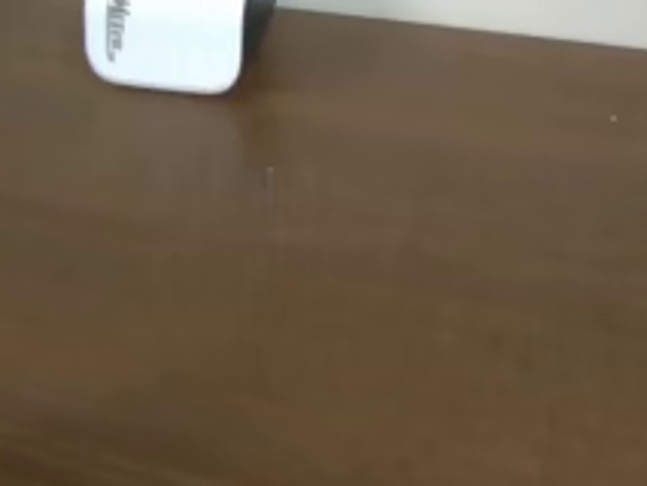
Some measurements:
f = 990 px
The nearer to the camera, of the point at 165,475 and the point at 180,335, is the point at 165,475.
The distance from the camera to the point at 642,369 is 36.8 cm.
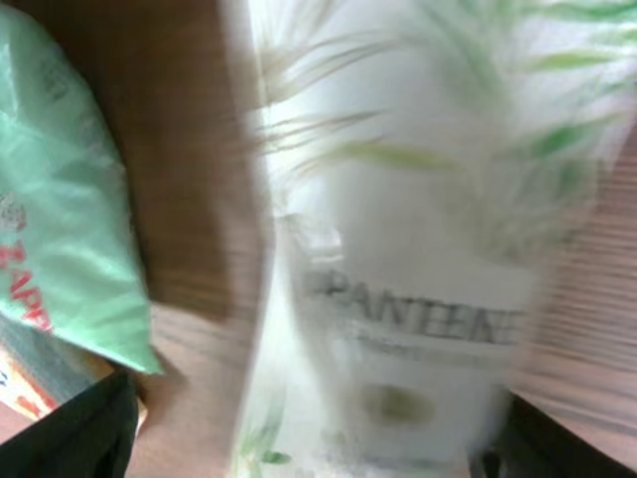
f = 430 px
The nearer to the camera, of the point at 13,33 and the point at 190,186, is the point at 13,33.
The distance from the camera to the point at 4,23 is 9.4 cm.
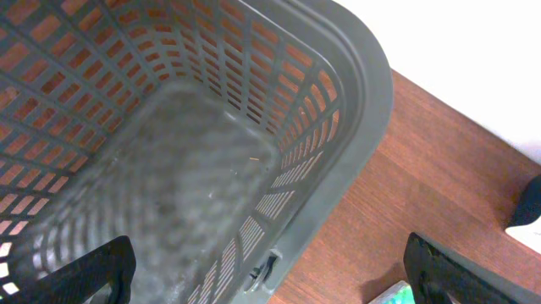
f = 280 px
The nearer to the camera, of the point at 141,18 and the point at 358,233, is the point at 141,18.
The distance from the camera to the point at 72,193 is 39.1 cm.
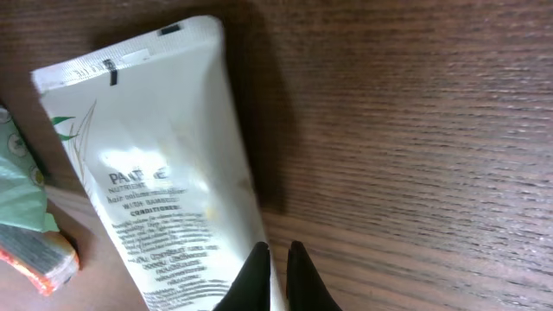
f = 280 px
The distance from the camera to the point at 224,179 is 9.3 cm.
